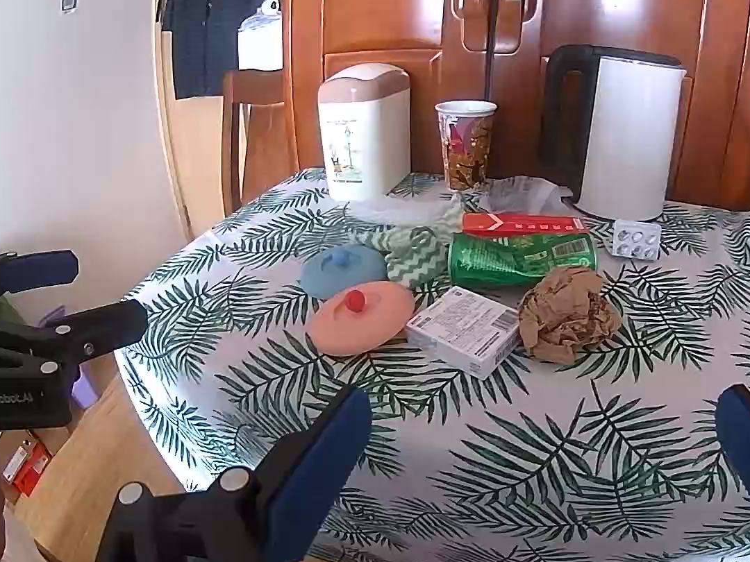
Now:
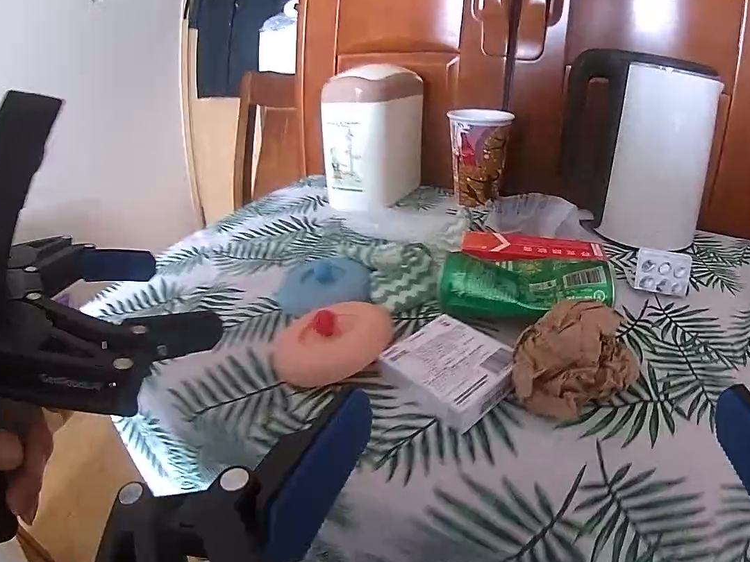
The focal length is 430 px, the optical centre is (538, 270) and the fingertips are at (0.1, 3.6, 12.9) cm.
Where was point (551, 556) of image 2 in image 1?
[564, 470]
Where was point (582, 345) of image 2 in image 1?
[574, 302]
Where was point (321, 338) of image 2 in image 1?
[352, 314]
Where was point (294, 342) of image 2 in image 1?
[329, 320]
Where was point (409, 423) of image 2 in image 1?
[438, 377]
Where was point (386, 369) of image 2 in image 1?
[414, 334]
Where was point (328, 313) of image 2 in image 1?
[357, 293]
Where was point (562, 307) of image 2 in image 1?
[555, 273]
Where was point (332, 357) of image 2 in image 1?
[365, 329]
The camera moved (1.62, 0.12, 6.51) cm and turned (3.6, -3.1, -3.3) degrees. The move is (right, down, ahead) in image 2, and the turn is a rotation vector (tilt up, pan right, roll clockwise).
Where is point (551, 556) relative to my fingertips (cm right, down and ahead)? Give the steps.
Same point in image 1: (564, 470)
Lens distortion: too large to triangulate
Depth ≈ 18.5 cm
Right of the camera ≈ 0.7 cm
Down from the camera ≈ 14.8 cm
From the fingertips = (right, down, depth) - fingertips = (0.7, 14.8, 18.5) - (0.1, 3.6, 12.9) = (0.6, 11.2, 5.6) cm
If I closed now, would that point be between the fingertips? no
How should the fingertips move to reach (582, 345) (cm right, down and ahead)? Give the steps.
Same point in image 1: (574, 302)
Lens distortion: small
Corrected for the turn = (574, 302) rotated by (-3.6, 3.1, 3.3) degrees = (595, 332)
Disparity in x = 595 - 582 = 13 px
Pixels from centre = 595 - 538 = 57 px
Depth = (focal length · move right - pixels from centre · move ahead) / disparity = (430 · 1.62 - 57 · 6.51) / 13 = (696.6 - 371.07) / 13 = 325.53 / 13 = 25.0 cm
Right of the camera = (x - centre x) · depth / focal length = (582 - 538) · 25.0 / 430 = 2.6 cm
Down from the camera = (y - centre y) · depth / focal length = (345 - 270) · 25.0 / 430 = 4.4 cm
From the fingertips = (right, down, depth) - fingertips = (2.6, 4.4, 25.0) - (0.1, 3.6, 12.9) = (2.5, 0.8, 12.1) cm
If I closed now, would that point be between the fingertips? no
